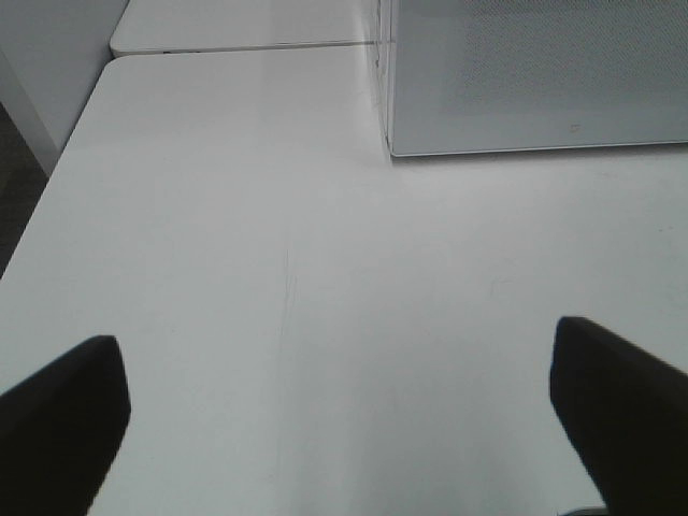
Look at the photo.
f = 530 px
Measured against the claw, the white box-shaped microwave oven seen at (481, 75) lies right.
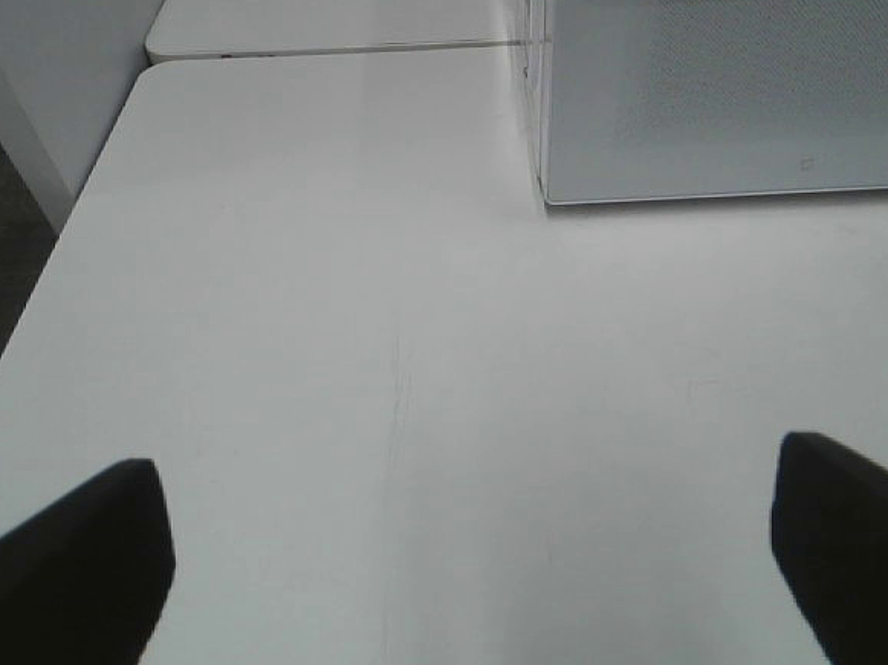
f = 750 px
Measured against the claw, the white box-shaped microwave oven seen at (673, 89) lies right.
